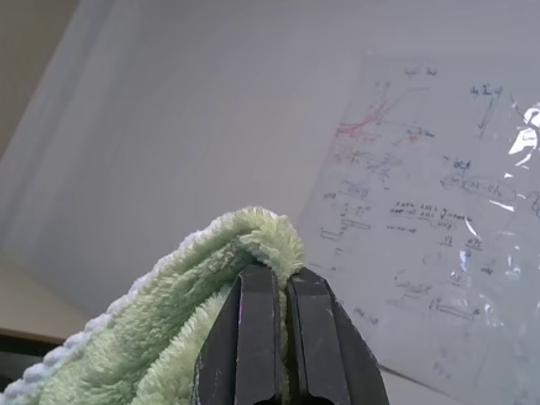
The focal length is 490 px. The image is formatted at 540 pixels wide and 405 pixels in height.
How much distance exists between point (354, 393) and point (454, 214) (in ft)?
3.030

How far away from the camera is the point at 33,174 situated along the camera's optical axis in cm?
164.7

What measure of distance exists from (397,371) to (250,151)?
62.9cm

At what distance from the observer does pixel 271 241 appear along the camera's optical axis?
124 mm

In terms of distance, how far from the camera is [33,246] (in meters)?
1.598

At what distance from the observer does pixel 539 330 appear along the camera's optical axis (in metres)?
0.815

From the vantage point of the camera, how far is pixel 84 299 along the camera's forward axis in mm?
1393

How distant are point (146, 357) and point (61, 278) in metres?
1.517

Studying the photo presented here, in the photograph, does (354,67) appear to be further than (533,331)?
Yes

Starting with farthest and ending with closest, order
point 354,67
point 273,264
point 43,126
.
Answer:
point 43,126
point 354,67
point 273,264

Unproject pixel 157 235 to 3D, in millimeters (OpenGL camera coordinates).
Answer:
(-310, -92, -1310)

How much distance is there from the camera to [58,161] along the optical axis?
1639 mm

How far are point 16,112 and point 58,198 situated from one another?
0.324m

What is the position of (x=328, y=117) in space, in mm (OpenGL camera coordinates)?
(133, 194, -1153)

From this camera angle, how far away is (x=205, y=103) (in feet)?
4.514

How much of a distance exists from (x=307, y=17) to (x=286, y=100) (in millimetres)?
236

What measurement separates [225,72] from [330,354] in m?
1.351

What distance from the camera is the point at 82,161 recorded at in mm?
1591

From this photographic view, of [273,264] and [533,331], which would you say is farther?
[533,331]

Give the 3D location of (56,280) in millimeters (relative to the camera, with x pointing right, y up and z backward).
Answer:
(-688, -253, -1486)

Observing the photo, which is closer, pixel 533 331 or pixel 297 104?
pixel 533 331

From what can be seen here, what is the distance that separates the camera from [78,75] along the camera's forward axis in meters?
1.672

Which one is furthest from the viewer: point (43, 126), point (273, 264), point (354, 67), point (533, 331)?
point (43, 126)
